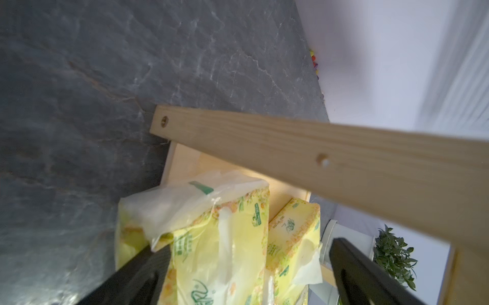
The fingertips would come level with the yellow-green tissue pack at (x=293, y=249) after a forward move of 6.3 cm.
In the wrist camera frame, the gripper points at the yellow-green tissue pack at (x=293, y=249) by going down.
